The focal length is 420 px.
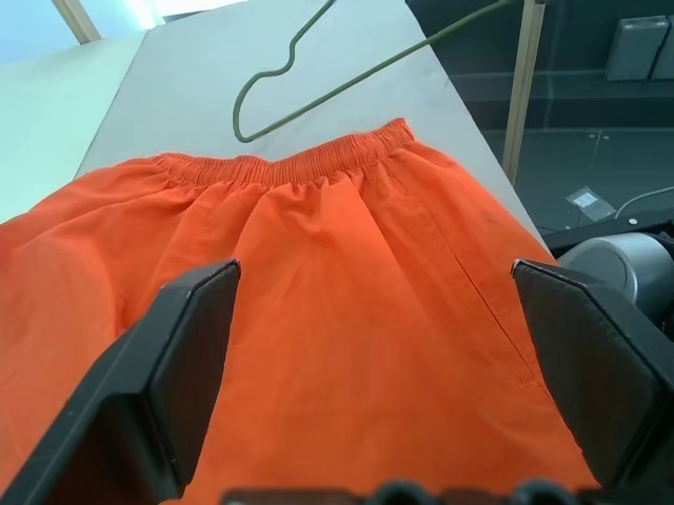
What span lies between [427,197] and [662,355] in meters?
0.21

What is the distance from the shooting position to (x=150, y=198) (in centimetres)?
32.1

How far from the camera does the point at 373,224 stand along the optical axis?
254mm

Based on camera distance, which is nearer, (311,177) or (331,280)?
(331,280)

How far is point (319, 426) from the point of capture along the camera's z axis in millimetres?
201

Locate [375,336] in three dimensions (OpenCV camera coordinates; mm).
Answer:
(21, 43, 215)

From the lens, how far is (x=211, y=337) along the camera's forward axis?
8.4cm

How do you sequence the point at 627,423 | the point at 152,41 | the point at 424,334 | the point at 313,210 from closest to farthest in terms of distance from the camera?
the point at 627,423, the point at 424,334, the point at 313,210, the point at 152,41

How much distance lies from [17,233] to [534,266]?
0.34 metres

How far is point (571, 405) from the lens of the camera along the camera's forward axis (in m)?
0.08

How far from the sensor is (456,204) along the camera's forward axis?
0.26 m

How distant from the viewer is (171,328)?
68 mm

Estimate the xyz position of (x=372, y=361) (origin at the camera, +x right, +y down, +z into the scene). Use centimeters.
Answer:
(1.9, 5.5, 20.9)

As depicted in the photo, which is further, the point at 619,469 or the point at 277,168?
the point at 277,168

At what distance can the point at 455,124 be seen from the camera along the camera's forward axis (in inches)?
13.72

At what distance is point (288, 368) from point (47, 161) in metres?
0.42

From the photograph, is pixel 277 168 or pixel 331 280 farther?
pixel 277 168

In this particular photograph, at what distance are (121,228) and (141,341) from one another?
27.6cm

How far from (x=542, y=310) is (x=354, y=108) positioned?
0.34m

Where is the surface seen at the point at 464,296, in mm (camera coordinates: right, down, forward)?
(69, 23, 220)

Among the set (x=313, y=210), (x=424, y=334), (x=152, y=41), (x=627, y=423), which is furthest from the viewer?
(x=152, y=41)

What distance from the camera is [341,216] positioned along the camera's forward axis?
0.877ft

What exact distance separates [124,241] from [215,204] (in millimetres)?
71
